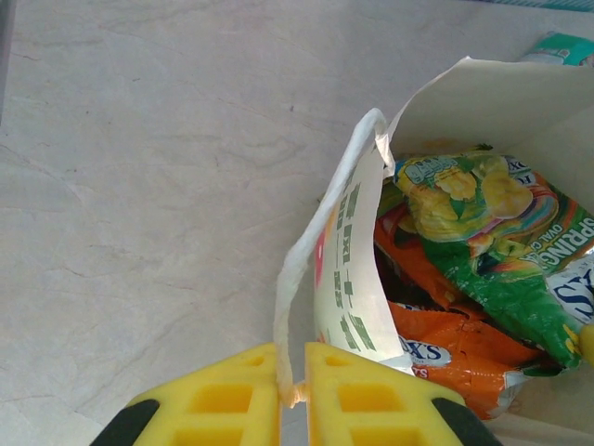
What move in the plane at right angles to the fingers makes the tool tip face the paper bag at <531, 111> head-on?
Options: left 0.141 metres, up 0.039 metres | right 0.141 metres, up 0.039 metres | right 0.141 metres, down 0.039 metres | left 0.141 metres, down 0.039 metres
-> right 0.141 metres, up 0.039 metres
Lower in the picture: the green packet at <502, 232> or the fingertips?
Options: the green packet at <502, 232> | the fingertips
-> the fingertips
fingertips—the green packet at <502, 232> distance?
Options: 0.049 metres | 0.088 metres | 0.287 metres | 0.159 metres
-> 0.159 metres
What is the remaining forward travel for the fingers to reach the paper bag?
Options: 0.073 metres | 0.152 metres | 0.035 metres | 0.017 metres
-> 0.152 metres
